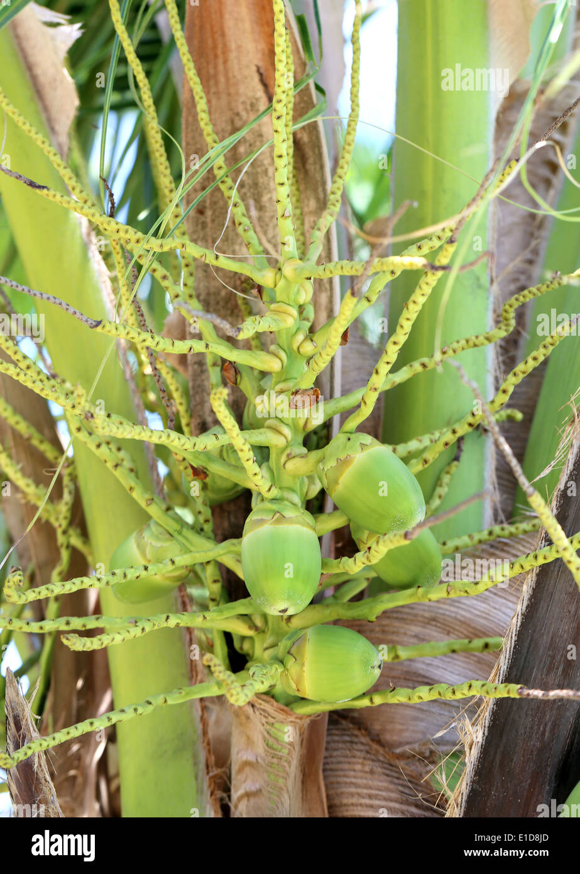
**Question:** What depth does the camera see the young coconut at [280, 557] at?
A) 1.7 ft B) 3.2 ft C) 6.1 ft
**Answer:** B) 3.2 ft

**Question:** I want to know how far point [129, 370] is from the camera.
A) 2.7 ft B) 4.2 ft C) 6.6 ft D) 1.7 ft
**Answer:** B) 4.2 ft

**Question:** depth from camera for point [236, 104]
A) 2.1 ft B) 4.1 ft
**Answer:** B) 4.1 ft

**Question:** Let me know whether point [477, 110] is farther from the camera than 6 ft.
A) Yes B) No
**Answer:** B) No

**Question:** What's the camera depth reading for point [76, 348]?
A) 4.1 ft B) 7.8 ft
**Answer:** A) 4.1 ft

**Question:** Estimate the true distance between the young coconut at [280, 557] and point [76, 348].
A) 0.9 ft B) 1.3 ft C) 0.6 ft
**Answer:** B) 1.3 ft

